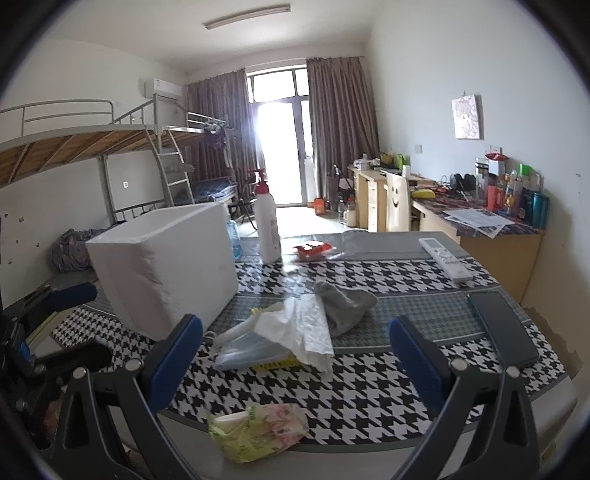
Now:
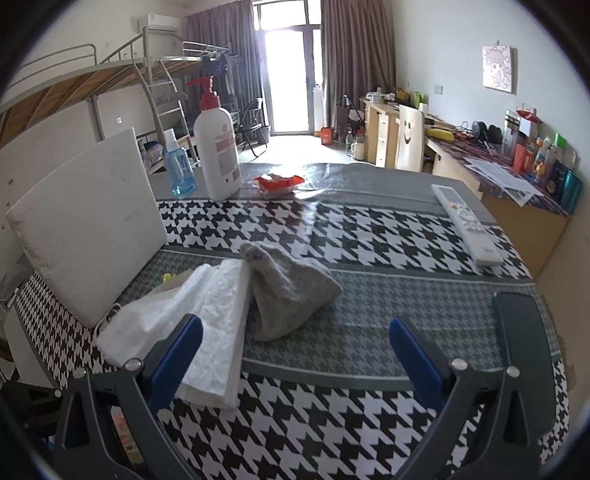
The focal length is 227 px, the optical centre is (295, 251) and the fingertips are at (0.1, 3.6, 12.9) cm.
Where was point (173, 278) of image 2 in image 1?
[263, 309]
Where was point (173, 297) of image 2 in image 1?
[283, 313]
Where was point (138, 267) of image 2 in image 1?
[221, 308]
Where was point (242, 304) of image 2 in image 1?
[324, 314]
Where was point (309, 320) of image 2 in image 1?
[360, 322]
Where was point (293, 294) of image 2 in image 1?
[353, 304]
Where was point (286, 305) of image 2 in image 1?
[351, 310]
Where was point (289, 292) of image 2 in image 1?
[351, 303]
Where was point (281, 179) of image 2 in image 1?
[315, 247]
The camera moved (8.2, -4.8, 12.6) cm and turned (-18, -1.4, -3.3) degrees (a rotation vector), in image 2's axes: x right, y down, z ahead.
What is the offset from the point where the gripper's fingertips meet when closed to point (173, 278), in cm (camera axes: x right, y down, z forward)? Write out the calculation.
In image 1: (263, 309)
Lens distortion: too large to triangulate
Estimated depth: about 19.2 cm
Right of the camera: about -11.7 cm
Down from the camera: about 2.5 cm
Offset = (right, down, depth) - fingertips = (-11.7, 2.5, 19.2) - (0.1, 3.6, 12.9) = (-11.8, -1.1, 6.3) cm
Between the fingers? no
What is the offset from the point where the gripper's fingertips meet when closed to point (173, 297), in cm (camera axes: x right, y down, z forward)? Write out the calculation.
In image 1: (283, 313)
Lens distortion: too large to triangulate
Estimated depth: about 14.6 cm
Right of the camera: about -8.9 cm
Down from the camera: about 3.3 cm
Offset = (right, down, depth) - fingertips = (-8.9, 3.3, 14.6) - (0.1, 3.6, 12.9) = (-9.0, -0.3, 1.7) cm
Between the fingers? no
